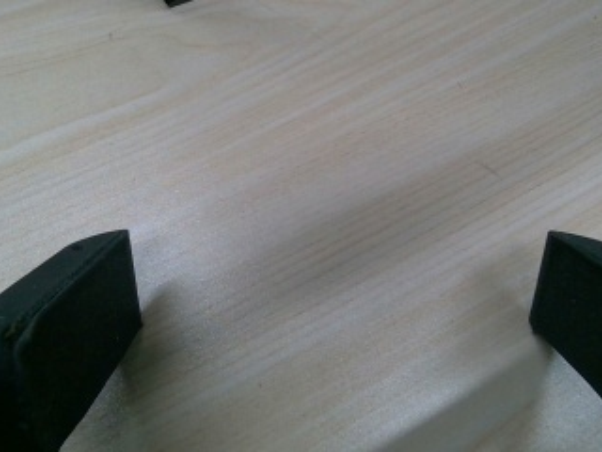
Subtracting the depth of the point at (155, 347) from that of the point at (484, 102) gives 3.2 cm.
The direct distance between the point at (251, 42) and the point at (49, 313) works out to 11.1 cm.
The distance from the camera to the point at (313, 112) is 12.5 cm.
The distance from the point at (175, 426) to the point at (313, 112) is 9.2 cm.
Relative to the camera, the point at (330, 194) sits at a depth of 11.3 cm.
The point at (251, 42) appears at a camera distance of 13.8 cm.
The distance from the camera to the point at (175, 426) comes out to 8.8 cm.
From the point at (155, 347) to the point at (484, 102) it is 11.8 cm.
